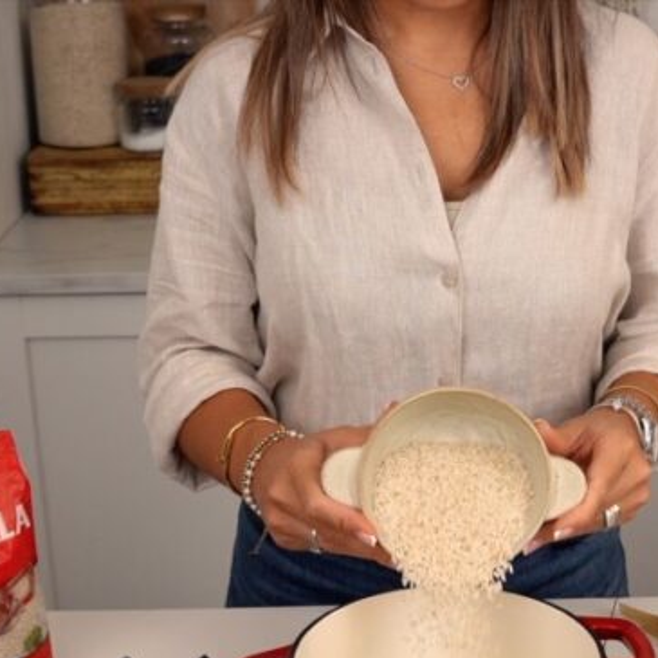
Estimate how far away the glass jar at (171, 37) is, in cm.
261.1
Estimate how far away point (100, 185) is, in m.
2.531
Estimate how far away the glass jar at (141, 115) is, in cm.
251.6
